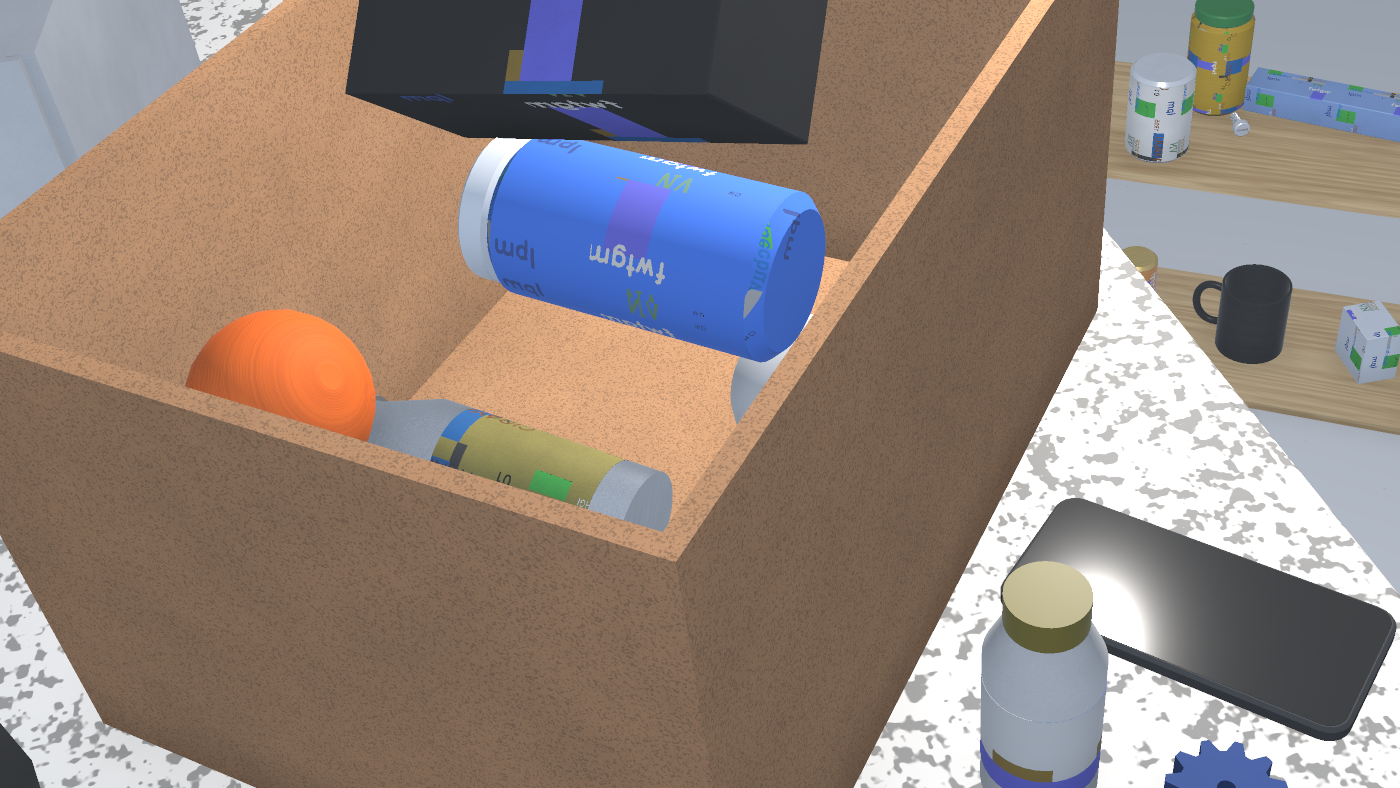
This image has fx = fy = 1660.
The width across the jar works out to 7.1 cm.
A ruler laid along the jar would read about 15.8 cm.
